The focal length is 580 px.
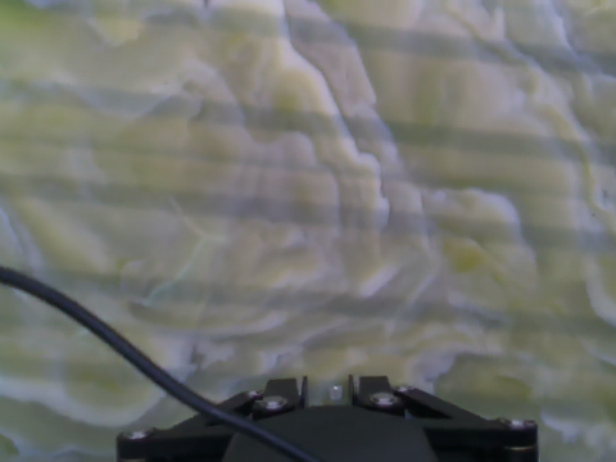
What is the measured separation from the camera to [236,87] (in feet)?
0.833

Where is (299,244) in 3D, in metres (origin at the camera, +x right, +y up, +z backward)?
(-0.004, -0.006, -0.260)

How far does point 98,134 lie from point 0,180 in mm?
46

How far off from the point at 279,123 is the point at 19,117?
0.359ft

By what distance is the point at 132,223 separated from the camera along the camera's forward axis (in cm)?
25.8

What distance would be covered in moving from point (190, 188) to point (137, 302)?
0.055 meters

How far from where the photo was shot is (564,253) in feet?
0.856

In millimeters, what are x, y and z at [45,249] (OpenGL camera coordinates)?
(-113, -8, -258)

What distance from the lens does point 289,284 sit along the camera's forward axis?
0.261 m

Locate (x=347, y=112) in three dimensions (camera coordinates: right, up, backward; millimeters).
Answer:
(17, 53, -255)

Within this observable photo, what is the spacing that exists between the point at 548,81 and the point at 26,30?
227 millimetres

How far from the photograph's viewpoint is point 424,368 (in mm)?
264

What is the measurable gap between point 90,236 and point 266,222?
76mm

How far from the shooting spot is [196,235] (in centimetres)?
25.9

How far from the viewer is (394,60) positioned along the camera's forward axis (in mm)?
254

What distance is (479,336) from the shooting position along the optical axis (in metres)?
0.263

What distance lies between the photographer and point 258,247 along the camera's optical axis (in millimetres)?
259

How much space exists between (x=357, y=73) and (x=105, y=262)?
13.8 centimetres
